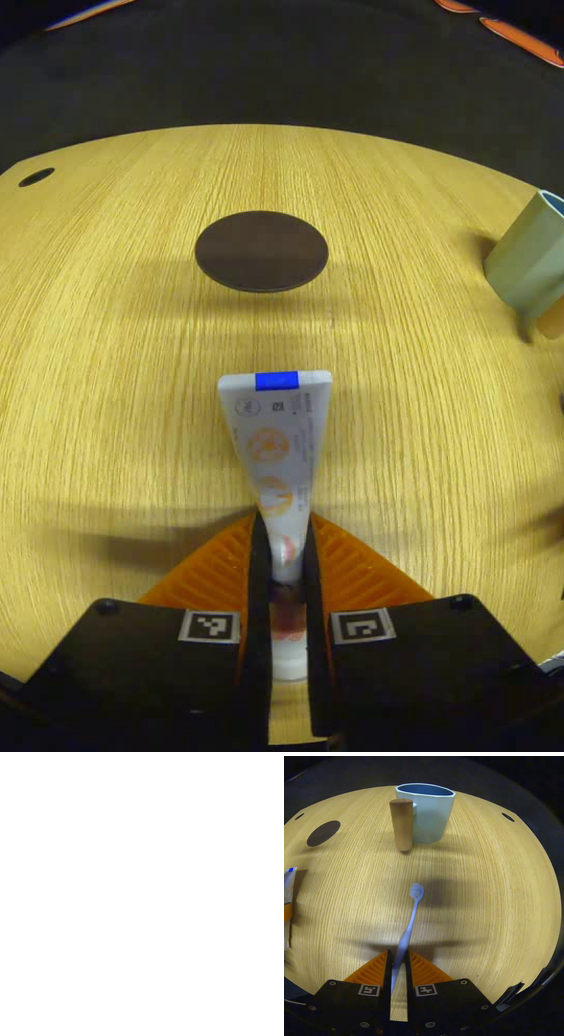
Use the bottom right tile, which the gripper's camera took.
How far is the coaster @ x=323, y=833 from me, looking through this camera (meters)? Approx. 0.188m.
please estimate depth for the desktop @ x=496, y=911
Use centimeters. Approx. 17.4cm.
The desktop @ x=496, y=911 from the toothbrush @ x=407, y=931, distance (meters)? Approx. 0.142m.
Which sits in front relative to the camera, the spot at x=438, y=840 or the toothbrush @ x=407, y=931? The toothbrush @ x=407, y=931.
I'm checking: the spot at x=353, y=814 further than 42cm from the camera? No.
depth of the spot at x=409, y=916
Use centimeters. Approx. 15.6cm.
